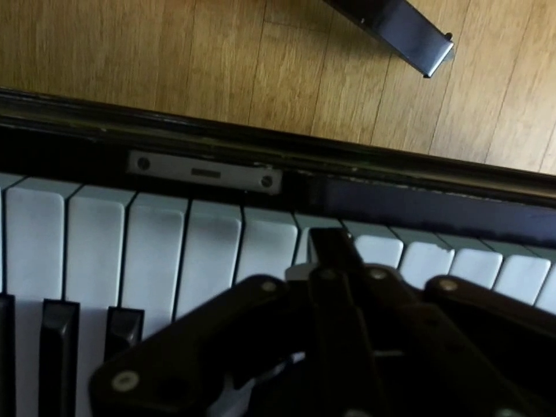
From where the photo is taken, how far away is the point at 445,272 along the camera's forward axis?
0.20m

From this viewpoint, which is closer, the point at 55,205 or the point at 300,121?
the point at 55,205

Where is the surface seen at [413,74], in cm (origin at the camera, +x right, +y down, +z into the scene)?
(27.6, -27.6, 89.8)

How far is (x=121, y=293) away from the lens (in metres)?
0.18

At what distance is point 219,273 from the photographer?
18.2 centimetres

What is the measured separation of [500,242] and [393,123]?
74.9cm

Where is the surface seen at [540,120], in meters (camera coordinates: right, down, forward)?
(0.566, -0.190, 0.964)

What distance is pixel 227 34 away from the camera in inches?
33.00

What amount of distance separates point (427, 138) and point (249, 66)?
1.356 ft

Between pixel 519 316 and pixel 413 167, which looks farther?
pixel 413 167

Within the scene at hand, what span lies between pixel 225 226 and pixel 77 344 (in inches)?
3.37

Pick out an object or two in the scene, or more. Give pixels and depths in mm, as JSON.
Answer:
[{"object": "white keys", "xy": [207, 243], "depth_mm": 177}]

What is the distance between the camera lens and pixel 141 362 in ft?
0.29

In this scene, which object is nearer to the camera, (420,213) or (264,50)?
(420,213)

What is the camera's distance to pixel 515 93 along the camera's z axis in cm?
93.7

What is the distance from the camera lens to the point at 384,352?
0.329 ft

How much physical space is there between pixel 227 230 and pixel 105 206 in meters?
0.05

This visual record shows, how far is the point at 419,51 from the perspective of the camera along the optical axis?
30.30 inches
